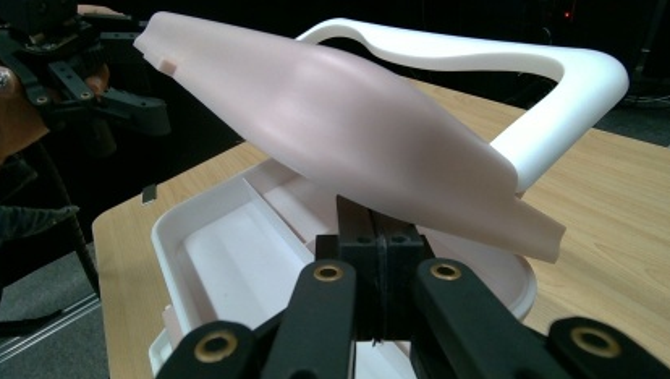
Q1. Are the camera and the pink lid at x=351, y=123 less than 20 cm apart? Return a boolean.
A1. True

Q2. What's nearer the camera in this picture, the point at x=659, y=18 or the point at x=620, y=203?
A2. point at x=620, y=203

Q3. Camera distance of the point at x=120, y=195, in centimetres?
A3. 108.6

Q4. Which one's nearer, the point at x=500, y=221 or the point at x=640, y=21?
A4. point at x=500, y=221

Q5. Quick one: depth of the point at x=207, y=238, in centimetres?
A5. 27.2

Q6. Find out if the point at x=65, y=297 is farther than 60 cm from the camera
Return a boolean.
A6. True

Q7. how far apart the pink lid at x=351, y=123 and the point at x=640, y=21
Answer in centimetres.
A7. 204.3

